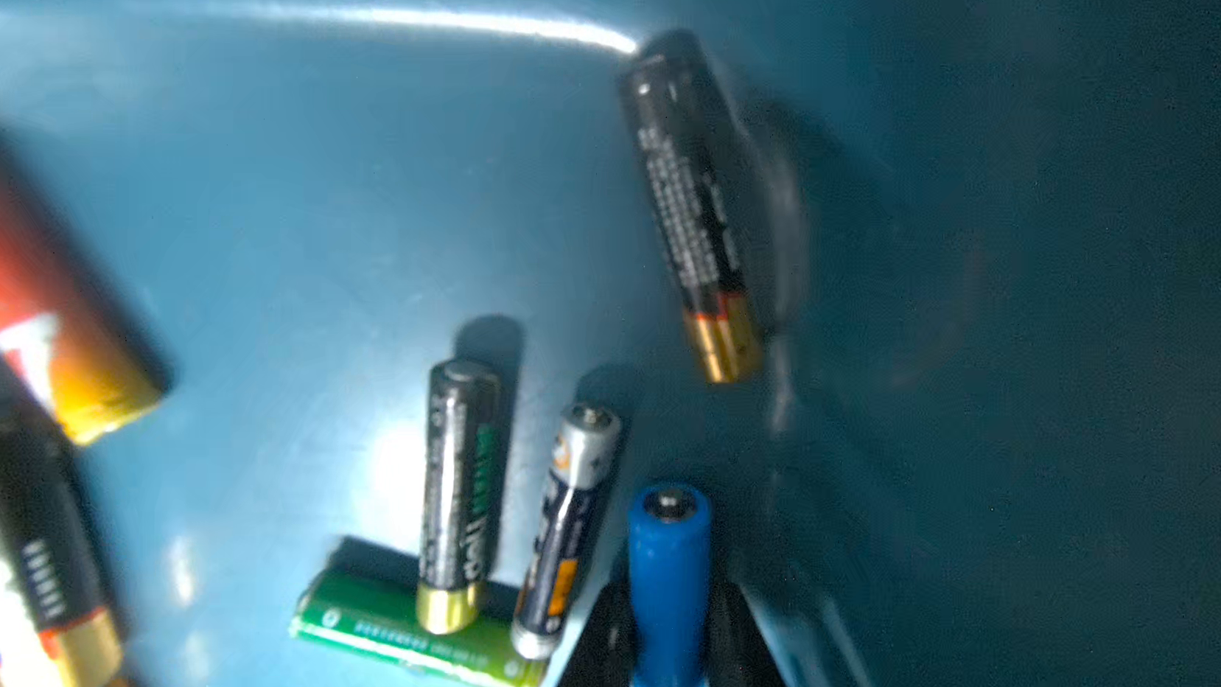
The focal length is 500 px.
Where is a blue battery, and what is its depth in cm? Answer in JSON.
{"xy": [668, 555], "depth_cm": 7.6}
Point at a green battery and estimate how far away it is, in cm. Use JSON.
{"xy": [417, 632], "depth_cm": 8.5}
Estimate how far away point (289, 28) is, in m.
0.064
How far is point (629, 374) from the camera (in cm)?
8.3
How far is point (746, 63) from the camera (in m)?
0.070
